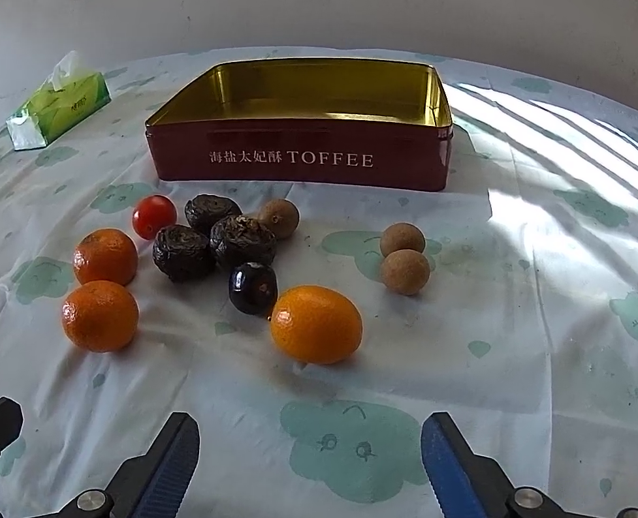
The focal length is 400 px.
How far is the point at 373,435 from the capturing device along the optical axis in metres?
0.154

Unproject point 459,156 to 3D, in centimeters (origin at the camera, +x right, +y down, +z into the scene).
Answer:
(12.0, -9.1, 32.6)

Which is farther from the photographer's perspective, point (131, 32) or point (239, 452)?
point (131, 32)

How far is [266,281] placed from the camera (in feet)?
0.649

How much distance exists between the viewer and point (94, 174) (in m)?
0.342

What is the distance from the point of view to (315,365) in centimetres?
18.1

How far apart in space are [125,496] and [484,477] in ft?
0.261

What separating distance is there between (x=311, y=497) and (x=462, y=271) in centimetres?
14.9

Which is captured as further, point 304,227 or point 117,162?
point 117,162

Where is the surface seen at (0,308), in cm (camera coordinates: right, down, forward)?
(-22.5, 2.6, 21.8)

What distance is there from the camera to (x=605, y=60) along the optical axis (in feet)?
1.787

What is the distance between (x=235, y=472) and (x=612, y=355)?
0.203 m

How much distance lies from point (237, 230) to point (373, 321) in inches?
3.38

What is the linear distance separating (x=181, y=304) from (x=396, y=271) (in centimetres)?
11.6

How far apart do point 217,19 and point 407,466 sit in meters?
0.887

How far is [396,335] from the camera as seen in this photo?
192 mm

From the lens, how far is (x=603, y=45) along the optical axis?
1.740 feet

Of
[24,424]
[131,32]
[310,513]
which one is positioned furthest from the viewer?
[131,32]

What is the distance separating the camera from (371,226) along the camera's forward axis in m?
0.255

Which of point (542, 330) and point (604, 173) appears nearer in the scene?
point (542, 330)

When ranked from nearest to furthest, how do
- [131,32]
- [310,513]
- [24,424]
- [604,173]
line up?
[310,513] → [24,424] → [604,173] → [131,32]

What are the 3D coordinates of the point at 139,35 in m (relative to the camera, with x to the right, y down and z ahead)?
(-0.423, -0.558, 0.798)

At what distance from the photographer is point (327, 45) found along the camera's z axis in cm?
72.3
